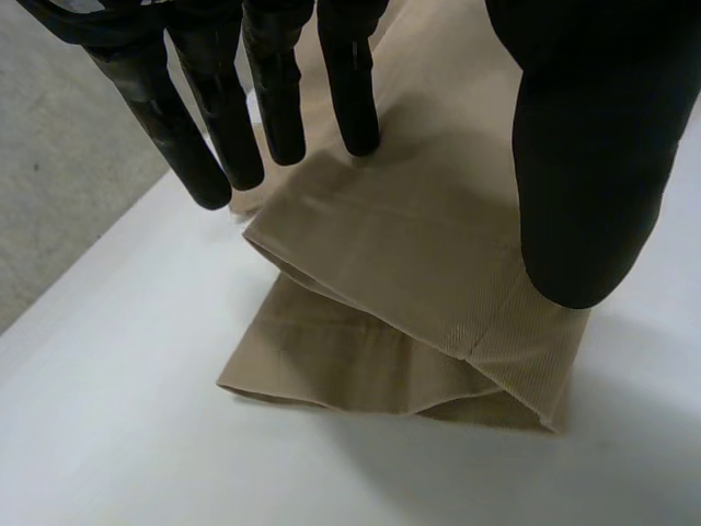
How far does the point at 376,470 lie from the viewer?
0.188 meters

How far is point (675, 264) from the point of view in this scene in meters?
0.204

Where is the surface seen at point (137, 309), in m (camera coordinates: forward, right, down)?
(0.370, -0.185, 0.037)

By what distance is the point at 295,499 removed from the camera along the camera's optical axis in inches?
7.64

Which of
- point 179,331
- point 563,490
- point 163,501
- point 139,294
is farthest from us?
point 139,294

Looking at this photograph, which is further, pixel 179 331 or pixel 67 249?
pixel 67 249

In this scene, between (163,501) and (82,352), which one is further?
(82,352)

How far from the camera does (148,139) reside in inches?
21.42

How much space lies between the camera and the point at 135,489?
0.240 metres

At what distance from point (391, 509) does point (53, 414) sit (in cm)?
29.2

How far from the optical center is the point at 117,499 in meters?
0.241

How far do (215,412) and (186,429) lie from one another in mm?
20

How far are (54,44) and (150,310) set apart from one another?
1.099ft

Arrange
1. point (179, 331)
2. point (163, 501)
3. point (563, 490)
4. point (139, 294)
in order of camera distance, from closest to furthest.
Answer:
point (563, 490)
point (163, 501)
point (179, 331)
point (139, 294)

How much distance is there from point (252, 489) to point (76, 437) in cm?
17.0

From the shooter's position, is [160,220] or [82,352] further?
[160,220]

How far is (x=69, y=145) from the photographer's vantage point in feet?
1.626

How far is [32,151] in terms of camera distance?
18.77 inches

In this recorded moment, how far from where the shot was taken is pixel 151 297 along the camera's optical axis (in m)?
0.371

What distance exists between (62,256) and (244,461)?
0.437m

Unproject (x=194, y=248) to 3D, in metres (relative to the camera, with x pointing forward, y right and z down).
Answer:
(0.391, -0.143, -0.017)

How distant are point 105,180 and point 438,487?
52.7 cm

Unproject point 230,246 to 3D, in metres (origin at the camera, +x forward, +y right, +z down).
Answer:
(0.366, -0.103, -0.018)
